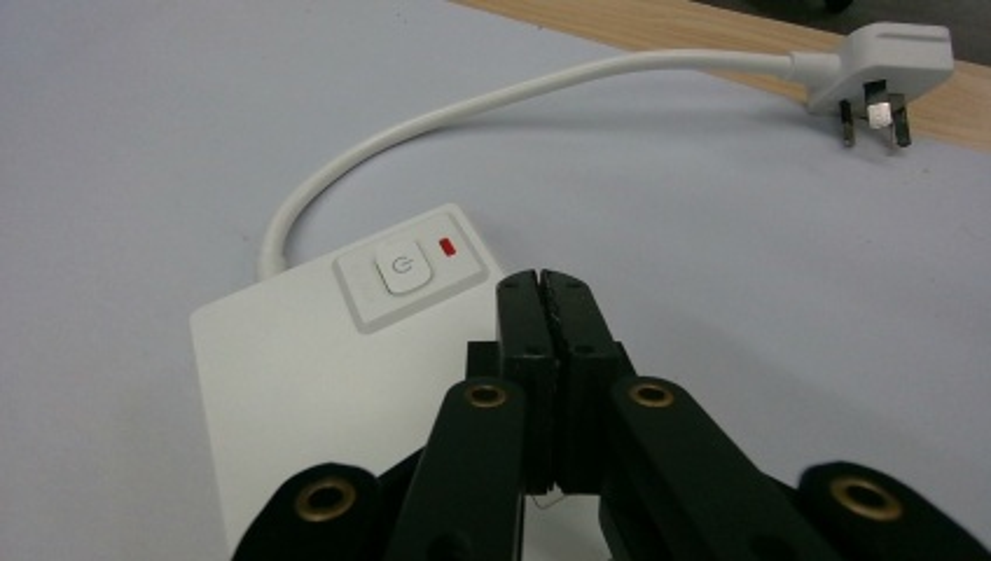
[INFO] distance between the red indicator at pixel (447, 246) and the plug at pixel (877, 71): 16 cm
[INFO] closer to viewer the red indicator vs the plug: the red indicator
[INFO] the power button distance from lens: 14 cm
